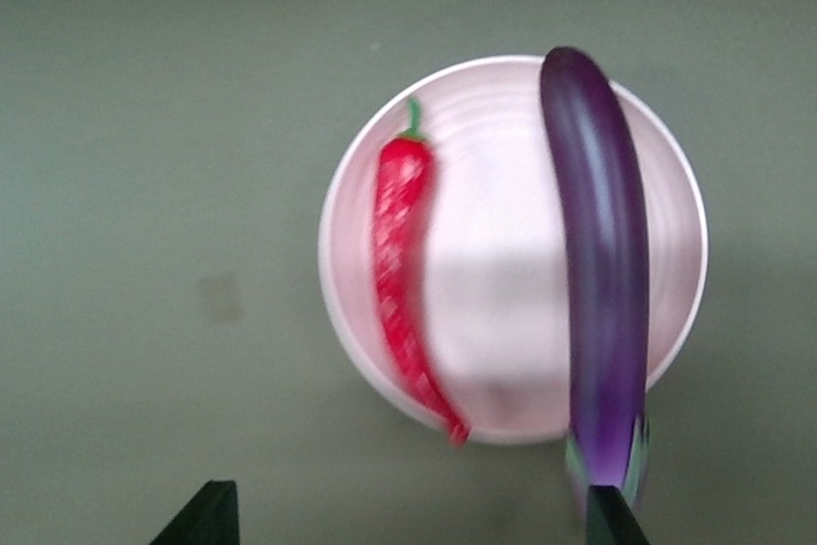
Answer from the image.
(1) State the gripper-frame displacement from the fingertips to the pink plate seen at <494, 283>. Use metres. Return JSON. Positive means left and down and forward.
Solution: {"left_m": -0.033, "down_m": -0.042, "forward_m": 0.165}
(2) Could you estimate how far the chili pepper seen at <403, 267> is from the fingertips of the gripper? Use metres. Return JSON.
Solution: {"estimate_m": 0.156}
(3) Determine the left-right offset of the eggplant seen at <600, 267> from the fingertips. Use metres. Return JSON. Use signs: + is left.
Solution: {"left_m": -0.076}
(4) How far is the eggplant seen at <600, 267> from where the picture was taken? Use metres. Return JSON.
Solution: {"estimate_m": 0.264}
